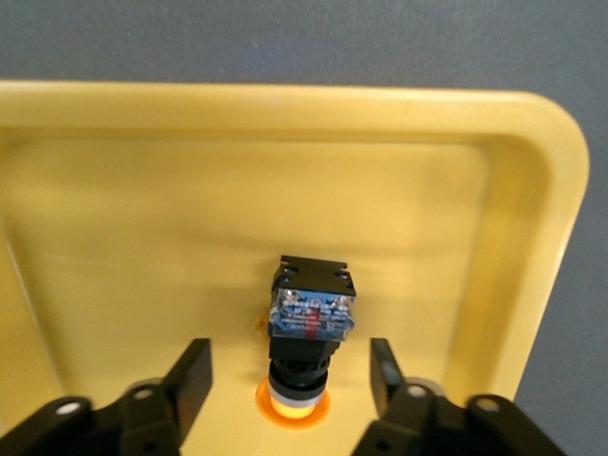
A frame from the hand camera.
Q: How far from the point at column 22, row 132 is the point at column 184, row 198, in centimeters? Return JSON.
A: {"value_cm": 6.4}
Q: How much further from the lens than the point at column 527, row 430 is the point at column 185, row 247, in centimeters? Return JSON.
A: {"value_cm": 7.7}
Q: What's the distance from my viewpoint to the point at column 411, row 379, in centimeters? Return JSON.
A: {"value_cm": 21.2}
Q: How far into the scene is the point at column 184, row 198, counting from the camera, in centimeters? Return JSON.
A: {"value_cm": 16.1}
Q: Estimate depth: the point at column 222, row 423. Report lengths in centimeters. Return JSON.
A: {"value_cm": 22.1}
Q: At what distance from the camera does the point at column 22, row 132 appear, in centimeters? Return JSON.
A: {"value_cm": 13.9}
